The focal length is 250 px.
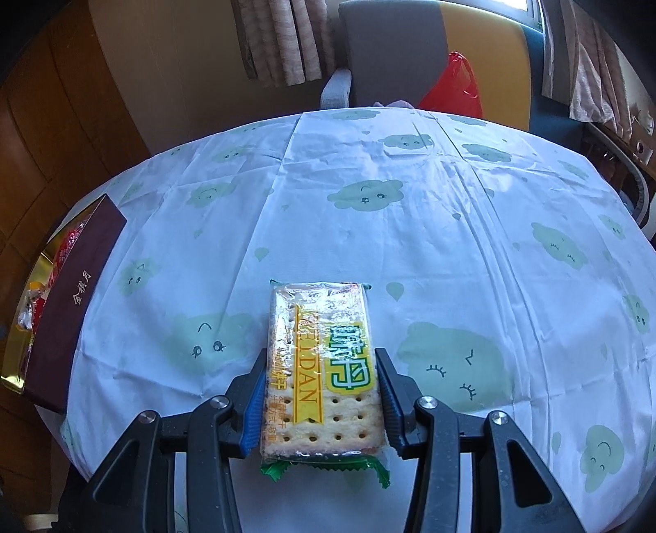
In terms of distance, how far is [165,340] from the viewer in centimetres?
15.3

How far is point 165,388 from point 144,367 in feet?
0.096

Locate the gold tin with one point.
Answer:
(28, 328)

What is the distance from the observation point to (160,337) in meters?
0.155

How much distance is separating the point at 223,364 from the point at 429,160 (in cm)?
26.4

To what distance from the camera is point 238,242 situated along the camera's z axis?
198 mm

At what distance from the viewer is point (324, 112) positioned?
0.341 metres

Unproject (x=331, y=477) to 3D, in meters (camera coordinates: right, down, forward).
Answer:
(0.005, 0.091, 0.094)

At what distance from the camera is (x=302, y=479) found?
96mm

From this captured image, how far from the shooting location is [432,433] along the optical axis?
0.060 m

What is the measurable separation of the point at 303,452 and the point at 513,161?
35.3 cm

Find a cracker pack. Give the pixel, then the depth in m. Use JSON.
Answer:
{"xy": [320, 365], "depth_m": 0.102}

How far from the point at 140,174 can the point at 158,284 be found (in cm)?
36.3

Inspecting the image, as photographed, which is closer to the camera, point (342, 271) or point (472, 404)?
point (472, 404)

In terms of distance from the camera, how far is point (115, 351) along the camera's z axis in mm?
152

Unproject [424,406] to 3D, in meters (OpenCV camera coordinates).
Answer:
(0.034, 0.040, 0.072)

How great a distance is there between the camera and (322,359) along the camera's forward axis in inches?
4.09

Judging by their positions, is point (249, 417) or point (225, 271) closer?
point (249, 417)

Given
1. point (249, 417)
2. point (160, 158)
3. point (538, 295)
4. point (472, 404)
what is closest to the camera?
point (249, 417)

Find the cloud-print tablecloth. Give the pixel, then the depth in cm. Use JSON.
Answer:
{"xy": [451, 246], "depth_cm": 16.1}
